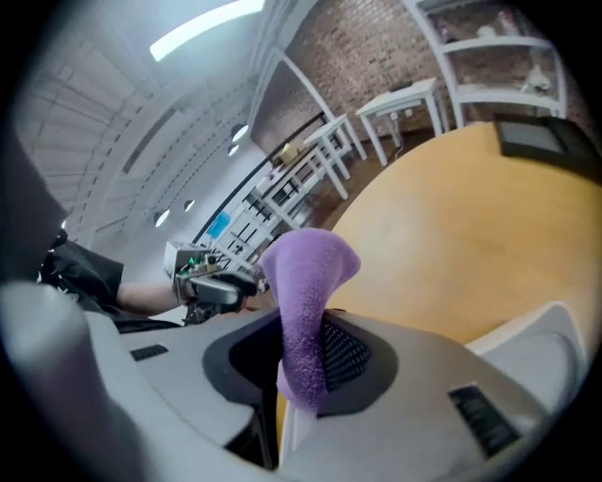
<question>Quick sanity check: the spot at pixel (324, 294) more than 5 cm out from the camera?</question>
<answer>yes</answer>
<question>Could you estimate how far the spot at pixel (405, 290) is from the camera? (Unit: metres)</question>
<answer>about 0.167 m</answer>
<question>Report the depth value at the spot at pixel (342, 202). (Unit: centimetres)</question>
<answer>about 177.5 cm</answer>
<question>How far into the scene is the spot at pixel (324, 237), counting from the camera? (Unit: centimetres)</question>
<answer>about 10.2 cm</answer>
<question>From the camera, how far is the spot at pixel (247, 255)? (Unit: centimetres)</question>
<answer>about 246.6 cm</answer>
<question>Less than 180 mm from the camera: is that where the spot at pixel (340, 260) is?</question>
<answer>yes</answer>
